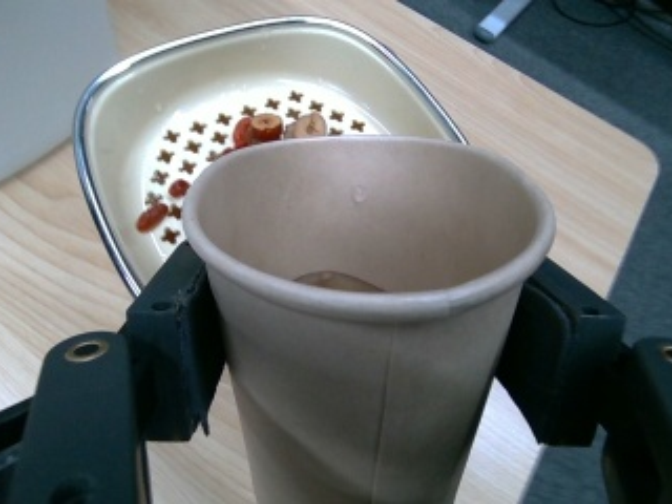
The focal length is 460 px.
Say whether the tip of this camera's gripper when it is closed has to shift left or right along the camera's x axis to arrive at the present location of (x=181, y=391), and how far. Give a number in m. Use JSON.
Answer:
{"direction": "left", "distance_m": 0.029}

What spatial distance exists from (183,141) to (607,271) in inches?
11.95

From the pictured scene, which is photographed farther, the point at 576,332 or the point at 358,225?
the point at 358,225

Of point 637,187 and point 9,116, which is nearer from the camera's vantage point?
point 9,116

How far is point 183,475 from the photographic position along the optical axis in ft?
0.760

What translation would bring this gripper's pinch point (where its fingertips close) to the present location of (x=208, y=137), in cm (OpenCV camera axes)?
(-6.1, -5.8, 8.9)

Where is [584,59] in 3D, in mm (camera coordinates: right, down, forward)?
(800, -620, 1495)

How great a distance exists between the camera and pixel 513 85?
409 mm

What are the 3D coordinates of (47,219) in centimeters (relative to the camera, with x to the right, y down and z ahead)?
(-18.3, -2.1, 27.9)

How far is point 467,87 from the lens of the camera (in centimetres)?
39.8

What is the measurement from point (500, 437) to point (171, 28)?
1.270 feet

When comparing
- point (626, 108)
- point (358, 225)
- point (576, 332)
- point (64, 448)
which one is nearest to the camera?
point (64, 448)

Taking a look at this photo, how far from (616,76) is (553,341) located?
1739 mm

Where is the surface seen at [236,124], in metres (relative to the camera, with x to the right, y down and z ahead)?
(-0.045, -0.057, 0.202)

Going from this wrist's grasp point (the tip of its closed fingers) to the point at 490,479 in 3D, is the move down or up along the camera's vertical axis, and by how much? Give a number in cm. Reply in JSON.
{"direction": "down", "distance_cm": 12.1}

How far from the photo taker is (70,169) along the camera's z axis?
0.978 ft

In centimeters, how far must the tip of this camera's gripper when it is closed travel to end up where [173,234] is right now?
9.7

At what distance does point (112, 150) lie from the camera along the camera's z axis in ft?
0.579

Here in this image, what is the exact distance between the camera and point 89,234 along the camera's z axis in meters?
0.280

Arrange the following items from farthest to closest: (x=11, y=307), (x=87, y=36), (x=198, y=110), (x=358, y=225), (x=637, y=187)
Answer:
(x=637, y=187) → (x=87, y=36) → (x=11, y=307) → (x=198, y=110) → (x=358, y=225)

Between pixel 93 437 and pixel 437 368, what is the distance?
0.149 ft

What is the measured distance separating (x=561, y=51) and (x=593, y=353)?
1.714 meters

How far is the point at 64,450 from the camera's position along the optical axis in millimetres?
49

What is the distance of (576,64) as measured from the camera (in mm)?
1478

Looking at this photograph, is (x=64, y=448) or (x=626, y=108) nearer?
(x=64, y=448)

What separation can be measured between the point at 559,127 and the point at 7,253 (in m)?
0.424

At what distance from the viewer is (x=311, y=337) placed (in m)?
0.062
